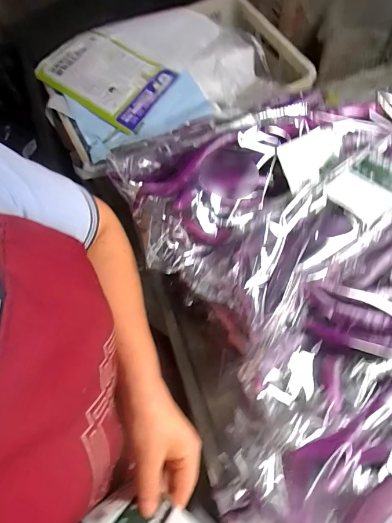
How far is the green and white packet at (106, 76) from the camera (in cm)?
91.6
